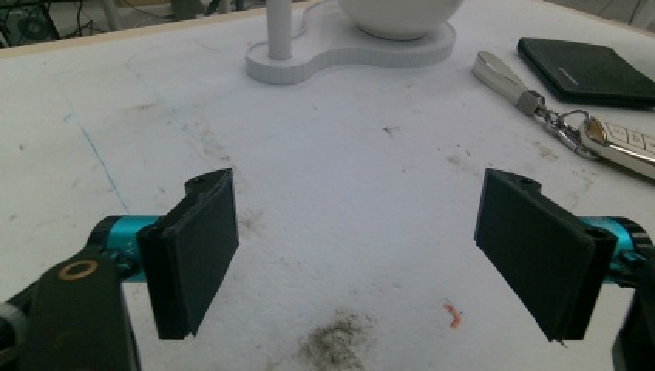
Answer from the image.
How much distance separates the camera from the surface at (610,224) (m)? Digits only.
0.079
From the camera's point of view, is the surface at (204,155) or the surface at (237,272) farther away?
surface at (204,155)
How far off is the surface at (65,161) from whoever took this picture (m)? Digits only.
0.198
